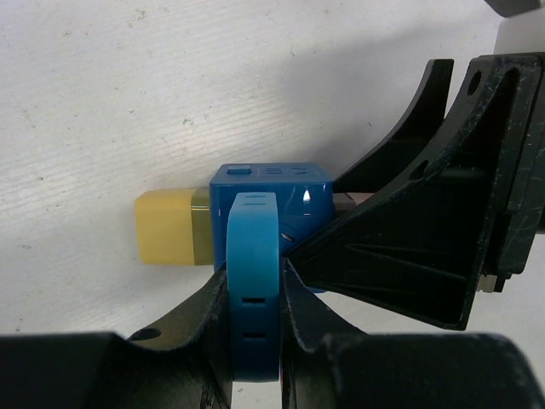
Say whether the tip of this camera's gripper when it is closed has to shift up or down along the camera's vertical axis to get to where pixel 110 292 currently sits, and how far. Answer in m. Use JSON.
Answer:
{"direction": "down", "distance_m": 0.029}

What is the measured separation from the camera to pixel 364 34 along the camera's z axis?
24.0 centimetres

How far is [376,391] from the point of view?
30 millimetres

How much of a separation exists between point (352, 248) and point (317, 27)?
16.7 cm

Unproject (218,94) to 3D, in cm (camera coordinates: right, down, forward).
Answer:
(-3.9, -7.3, 21.5)

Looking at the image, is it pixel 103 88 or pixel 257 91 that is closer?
pixel 103 88

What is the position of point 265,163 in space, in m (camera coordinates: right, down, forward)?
(-0.008, -0.027, 0.206)

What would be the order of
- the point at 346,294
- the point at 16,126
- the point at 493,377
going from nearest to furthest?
the point at 493,377, the point at 346,294, the point at 16,126

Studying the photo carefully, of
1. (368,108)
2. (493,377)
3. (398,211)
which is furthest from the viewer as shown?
(368,108)

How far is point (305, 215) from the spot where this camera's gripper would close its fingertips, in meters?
0.032

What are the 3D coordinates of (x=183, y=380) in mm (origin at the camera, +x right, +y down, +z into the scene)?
(-17, 31, 58)

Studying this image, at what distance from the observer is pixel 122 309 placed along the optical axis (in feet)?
0.683

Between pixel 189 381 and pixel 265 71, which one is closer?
pixel 189 381

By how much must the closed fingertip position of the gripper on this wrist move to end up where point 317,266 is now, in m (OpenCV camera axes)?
(0.026, 0.002, 0.003)

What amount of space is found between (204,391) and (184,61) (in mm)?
193

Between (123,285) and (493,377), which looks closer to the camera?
(493,377)

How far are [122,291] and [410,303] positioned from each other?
169 mm

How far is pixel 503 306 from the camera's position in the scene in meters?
0.299

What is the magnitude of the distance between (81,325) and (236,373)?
0.476 ft

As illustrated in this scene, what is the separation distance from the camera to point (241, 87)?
0.219 m

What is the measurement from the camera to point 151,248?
0.182 metres

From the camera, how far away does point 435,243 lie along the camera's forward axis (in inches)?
5.13

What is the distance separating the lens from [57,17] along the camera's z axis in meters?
0.187

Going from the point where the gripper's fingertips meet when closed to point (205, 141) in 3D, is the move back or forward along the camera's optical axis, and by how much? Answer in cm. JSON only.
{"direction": "forward", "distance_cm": 6.7}

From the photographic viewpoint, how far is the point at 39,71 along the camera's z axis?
7.34 inches

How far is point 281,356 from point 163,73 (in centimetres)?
17.9

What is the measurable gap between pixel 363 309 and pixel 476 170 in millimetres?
171
